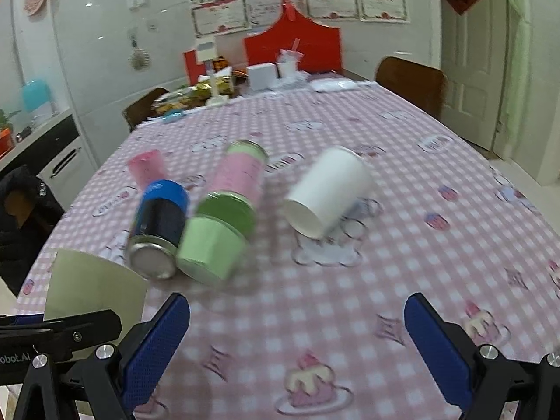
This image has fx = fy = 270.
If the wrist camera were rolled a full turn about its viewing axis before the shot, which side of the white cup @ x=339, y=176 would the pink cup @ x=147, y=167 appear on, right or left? left
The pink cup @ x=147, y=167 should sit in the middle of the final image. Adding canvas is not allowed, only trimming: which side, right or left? right
